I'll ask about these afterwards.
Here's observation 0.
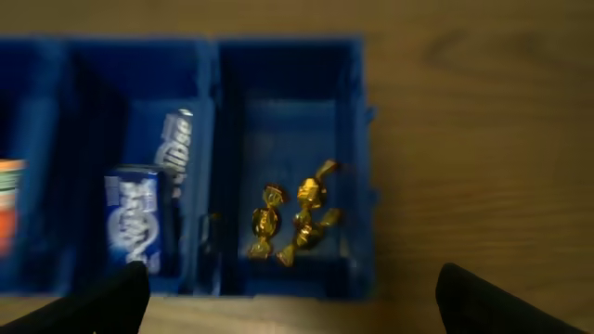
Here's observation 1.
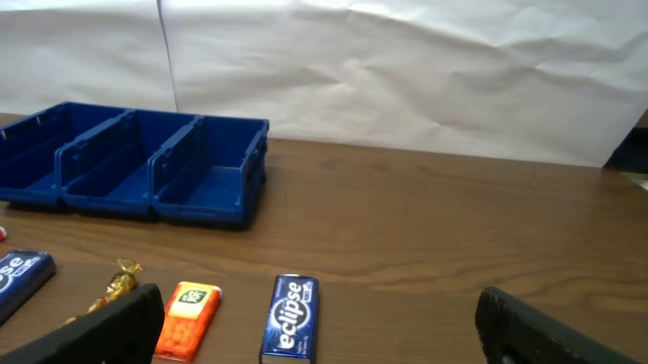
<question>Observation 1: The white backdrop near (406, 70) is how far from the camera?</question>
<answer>It's about 54.5 centimetres away.</answer>
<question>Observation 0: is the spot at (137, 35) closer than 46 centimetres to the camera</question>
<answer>Yes</answer>
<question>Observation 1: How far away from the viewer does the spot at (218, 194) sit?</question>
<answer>Depth: 44.0 centimetres.</answer>
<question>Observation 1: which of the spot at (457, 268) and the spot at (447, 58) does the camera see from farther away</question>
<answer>The spot at (447, 58) is the farther one.</answer>
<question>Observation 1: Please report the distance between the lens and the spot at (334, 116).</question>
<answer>Estimated at 59.4 centimetres.</answer>
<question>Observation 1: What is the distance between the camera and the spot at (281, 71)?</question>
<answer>Looks like 55.6 centimetres.</answer>
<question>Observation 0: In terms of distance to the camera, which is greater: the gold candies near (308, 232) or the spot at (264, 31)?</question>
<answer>I'd go with the spot at (264, 31).</answer>
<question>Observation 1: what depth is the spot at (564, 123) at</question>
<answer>Approximately 57.8 centimetres.</answer>
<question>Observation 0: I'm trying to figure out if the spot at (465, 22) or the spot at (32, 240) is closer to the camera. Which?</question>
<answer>The spot at (32, 240) is closest.</answer>
